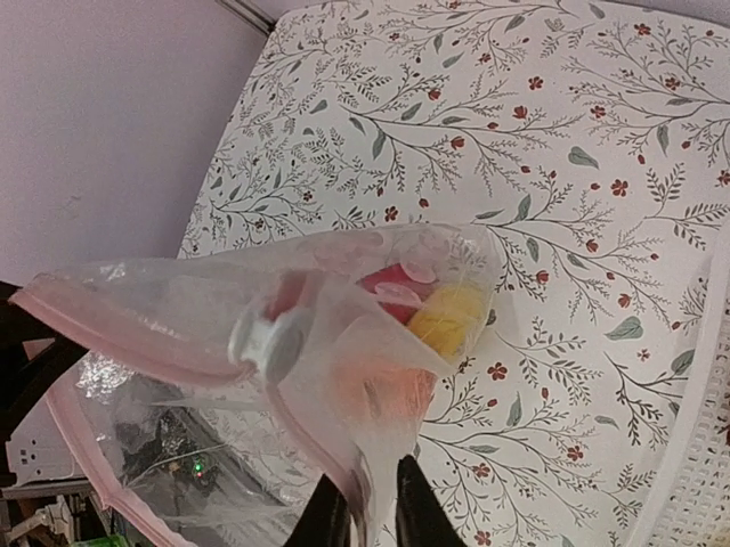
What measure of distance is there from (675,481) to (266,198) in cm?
54.7

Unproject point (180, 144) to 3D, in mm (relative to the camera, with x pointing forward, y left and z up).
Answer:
(624, 336, 231)

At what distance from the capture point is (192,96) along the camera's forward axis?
606 millimetres

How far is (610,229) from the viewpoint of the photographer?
0.29 m

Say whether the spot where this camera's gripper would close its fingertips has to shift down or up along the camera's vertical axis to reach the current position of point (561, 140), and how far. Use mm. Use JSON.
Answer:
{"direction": "up", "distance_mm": 178}

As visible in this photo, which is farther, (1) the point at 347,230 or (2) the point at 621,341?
(1) the point at 347,230

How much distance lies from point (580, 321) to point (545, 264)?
59 mm

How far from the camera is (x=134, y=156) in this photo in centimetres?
56.3

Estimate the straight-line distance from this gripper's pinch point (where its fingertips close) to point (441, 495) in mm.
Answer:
302

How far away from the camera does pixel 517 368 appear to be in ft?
1.05

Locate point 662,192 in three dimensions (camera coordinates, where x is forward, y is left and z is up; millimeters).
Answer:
(270, -260, 70)

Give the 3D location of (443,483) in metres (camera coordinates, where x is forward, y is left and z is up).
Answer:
(0.336, -0.074, -0.206)

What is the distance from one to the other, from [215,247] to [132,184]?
199mm

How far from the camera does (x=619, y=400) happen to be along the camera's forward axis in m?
0.27

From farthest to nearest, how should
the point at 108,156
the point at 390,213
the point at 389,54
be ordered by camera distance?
the point at 108,156 > the point at 389,54 > the point at 390,213

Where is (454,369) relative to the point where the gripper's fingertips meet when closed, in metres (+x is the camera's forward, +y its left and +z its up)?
(0.250, -0.079, -0.038)

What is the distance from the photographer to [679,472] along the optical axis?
15.9 centimetres

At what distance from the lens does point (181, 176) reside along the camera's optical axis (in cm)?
64.5

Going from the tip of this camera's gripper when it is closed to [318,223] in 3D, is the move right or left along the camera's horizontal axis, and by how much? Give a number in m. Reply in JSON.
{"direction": "left", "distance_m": 0.060}

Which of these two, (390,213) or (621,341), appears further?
(390,213)

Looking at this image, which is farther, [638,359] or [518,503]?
[518,503]

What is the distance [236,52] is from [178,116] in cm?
17.4

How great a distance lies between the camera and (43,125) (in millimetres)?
421

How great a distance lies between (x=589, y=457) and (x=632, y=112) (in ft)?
1.04

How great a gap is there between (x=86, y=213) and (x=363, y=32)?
1.719 feet

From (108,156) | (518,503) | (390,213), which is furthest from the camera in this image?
(108,156)

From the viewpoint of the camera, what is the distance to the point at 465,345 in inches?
13.17
